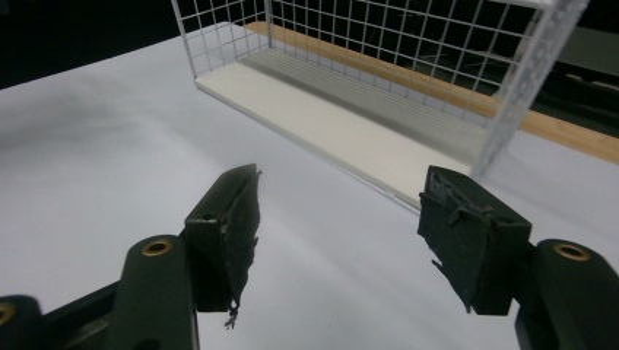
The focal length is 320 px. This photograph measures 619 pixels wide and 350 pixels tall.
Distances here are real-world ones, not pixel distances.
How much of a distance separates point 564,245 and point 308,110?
0.358m

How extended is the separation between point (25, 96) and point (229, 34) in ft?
1.136

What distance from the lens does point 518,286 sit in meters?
0.069

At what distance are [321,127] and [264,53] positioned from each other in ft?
0.756

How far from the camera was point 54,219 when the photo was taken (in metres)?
0.301

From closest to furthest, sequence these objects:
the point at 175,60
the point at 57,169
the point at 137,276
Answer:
the point at 137,276 → the point at 57,169 → the point at 175,60

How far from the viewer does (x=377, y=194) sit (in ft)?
1.034

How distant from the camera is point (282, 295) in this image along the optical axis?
0.800 feet

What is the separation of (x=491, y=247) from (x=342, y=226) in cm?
22.1

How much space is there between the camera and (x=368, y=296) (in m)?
0.242

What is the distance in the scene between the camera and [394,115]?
0.391 metres

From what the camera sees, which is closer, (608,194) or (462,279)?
(462,279)

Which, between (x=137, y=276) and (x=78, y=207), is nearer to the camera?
(x=137, y=276)

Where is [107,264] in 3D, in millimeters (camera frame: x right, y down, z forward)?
(-170, 75, 266)

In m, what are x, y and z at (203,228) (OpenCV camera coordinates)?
(-0.023, 0.012, 0.070)

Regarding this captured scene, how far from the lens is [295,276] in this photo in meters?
0.255

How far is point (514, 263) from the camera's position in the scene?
70 millimetres

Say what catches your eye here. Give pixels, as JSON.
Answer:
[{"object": "rack", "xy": [380, 66]}]
